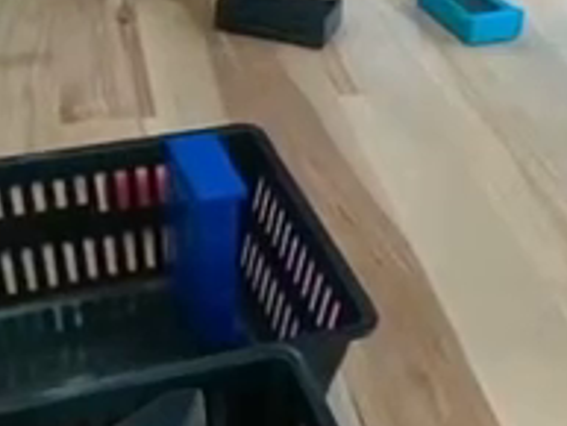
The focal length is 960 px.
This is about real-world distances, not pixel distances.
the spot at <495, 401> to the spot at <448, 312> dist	1.7 inches
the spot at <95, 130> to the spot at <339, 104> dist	4.5 inches
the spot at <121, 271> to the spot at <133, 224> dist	0.7 inches
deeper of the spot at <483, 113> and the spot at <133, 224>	the spot at <483, 113>
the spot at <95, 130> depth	16.9 inches
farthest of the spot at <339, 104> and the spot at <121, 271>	the spot at <339, 104>
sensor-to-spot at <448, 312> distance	13.2 inches
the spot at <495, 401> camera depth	11.9 inches
